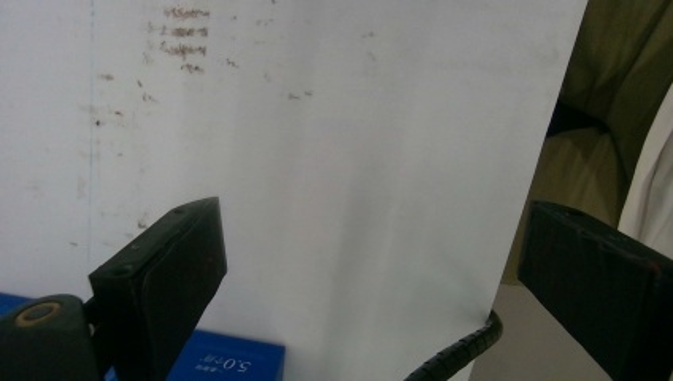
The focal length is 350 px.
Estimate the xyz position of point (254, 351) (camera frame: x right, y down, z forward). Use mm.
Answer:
(-60, 117, 250)

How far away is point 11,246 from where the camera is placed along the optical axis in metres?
0.260

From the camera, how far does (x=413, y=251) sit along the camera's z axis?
238 mm

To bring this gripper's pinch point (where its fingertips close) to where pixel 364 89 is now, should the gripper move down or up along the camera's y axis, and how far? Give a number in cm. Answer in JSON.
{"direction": "up", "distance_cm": 7.2}

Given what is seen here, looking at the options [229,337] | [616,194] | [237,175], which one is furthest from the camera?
[616,194]

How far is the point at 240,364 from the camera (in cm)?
23.5

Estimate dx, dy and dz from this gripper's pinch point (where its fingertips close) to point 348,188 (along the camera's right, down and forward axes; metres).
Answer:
(-0.002, -0.010, 0.119)

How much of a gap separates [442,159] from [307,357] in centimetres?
17.8

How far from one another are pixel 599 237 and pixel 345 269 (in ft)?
0.610

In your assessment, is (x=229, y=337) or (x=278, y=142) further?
(x=229, y=337)

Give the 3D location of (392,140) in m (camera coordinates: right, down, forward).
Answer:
(0.036, -0.033, 0.224)

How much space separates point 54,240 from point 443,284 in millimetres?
288

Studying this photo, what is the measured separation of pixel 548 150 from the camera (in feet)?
1.113

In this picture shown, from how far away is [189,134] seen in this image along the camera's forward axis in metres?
0.232

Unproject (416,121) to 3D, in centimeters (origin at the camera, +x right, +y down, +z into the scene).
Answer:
(5.1, -4.5, 22.0)

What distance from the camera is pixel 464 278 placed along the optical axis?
240mm

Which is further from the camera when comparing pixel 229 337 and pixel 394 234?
pixel 229 337

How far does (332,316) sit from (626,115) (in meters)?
0.320

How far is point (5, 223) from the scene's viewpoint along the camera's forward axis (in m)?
0.256

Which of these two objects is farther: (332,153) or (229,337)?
(229,337)

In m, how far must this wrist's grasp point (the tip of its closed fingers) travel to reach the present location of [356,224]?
0.125

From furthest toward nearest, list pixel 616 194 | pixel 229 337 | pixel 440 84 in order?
pixel 616 194, pixel 229 337, pixel 440 84

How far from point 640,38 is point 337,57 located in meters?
0.275

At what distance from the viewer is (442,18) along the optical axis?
207 millimetres

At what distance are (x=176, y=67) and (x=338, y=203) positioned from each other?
5.45 inches

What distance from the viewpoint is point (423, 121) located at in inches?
8.66

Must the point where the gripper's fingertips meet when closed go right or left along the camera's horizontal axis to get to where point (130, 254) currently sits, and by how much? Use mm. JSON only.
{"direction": "left", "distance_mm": 49}
